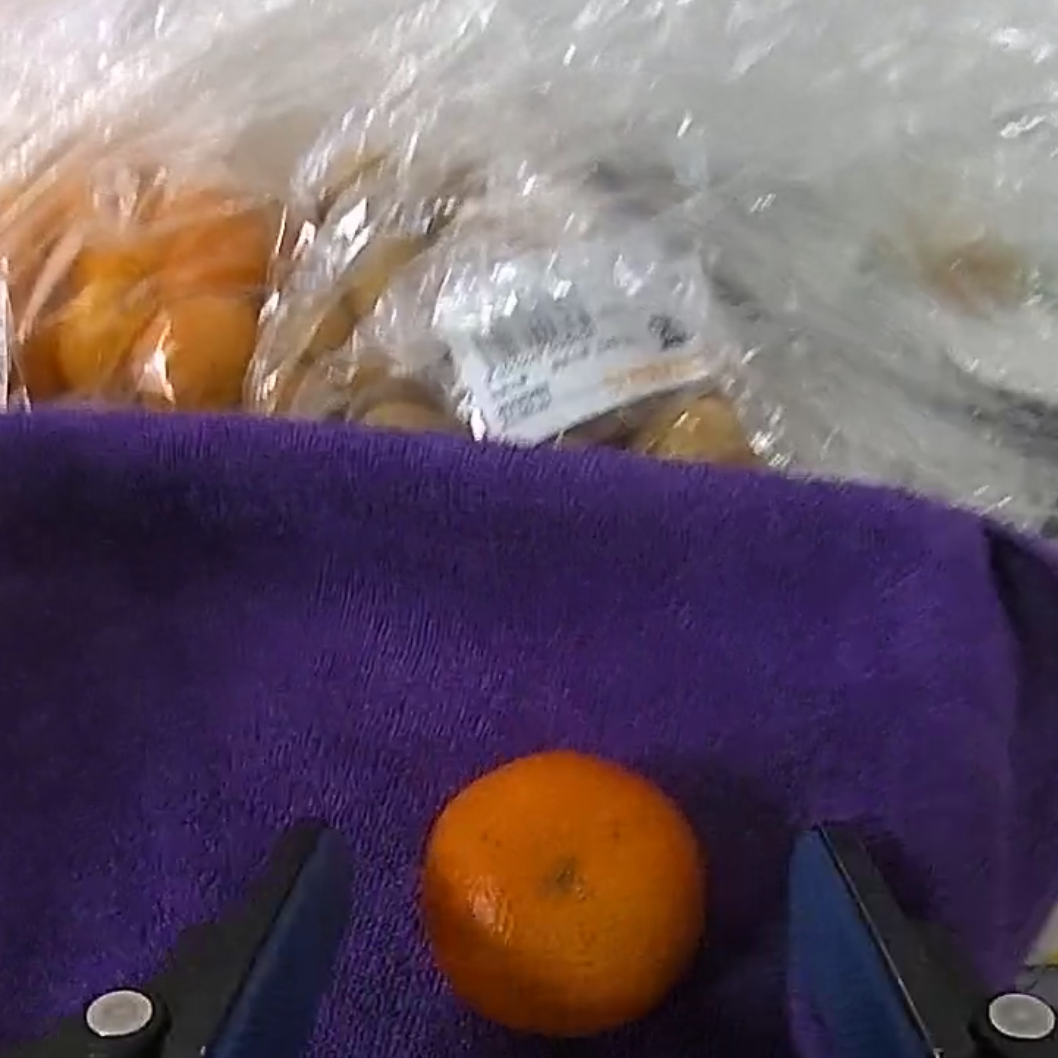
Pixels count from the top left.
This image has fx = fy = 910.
would the round tangerine be more than 2 cm across
(Y/N) Y
distance from camera to the round tangerine? approx. 11.3 cm
